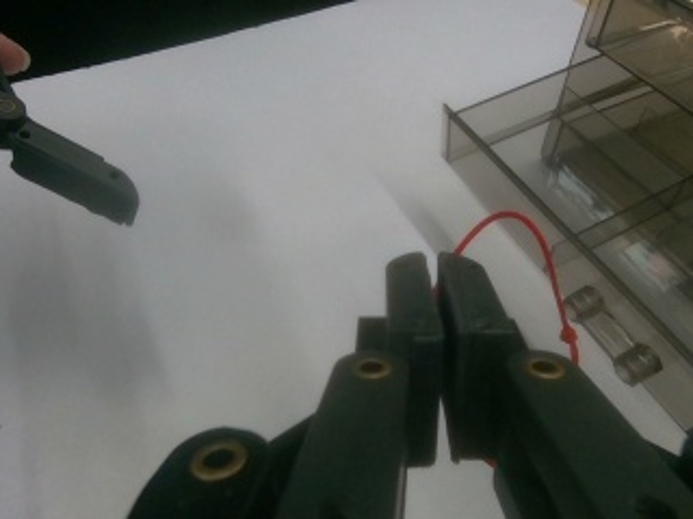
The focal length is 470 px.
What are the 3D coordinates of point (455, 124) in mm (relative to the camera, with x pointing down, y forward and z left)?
(-57, 196, -46)

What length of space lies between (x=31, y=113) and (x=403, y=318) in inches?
13.34

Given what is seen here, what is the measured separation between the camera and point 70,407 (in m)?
0.200

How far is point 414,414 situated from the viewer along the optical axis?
0.075m

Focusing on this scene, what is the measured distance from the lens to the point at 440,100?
1.014 feet

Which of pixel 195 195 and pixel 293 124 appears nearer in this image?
pixel 195 195

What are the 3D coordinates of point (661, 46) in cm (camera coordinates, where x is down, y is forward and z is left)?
(-8.6, 17.7, -12.6)

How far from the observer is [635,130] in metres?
0.214

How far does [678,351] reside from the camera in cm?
12.9

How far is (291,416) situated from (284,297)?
2.23 inches

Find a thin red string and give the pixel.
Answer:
(507, 217)

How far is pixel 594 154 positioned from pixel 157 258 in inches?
8.80

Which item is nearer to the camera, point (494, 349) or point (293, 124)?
point (494, 349)

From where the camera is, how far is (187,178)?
276 millimetres

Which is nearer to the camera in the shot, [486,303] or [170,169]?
[486,303]

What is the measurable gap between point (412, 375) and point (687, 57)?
7.14 inches

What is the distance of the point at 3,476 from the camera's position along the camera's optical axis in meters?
0.186

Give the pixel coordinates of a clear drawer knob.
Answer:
[583, 303]

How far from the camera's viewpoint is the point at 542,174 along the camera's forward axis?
0.858 feet
